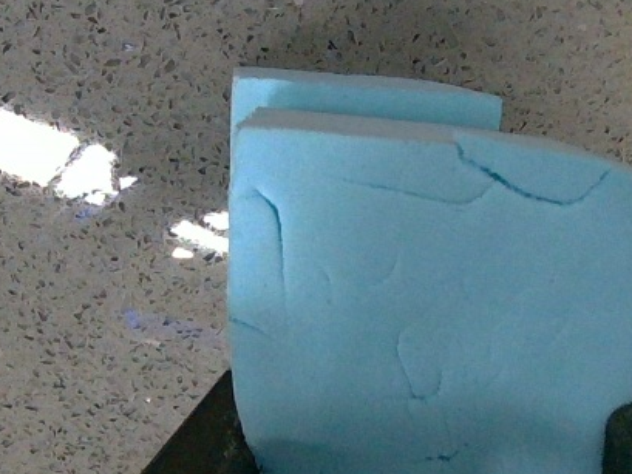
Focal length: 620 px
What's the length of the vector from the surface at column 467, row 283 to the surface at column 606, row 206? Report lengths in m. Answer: Best guess: 0.018 m.
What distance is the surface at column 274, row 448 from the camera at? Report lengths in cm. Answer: Maybe 7.3 cm.
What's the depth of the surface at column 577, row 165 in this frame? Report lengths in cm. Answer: Estimated at 6.8 cm.
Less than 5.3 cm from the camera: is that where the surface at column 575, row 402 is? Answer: no
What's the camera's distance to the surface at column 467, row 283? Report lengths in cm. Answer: Close to 7.0 cm.
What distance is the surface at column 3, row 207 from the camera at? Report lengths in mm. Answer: It's roughly 179 mm from the lens.
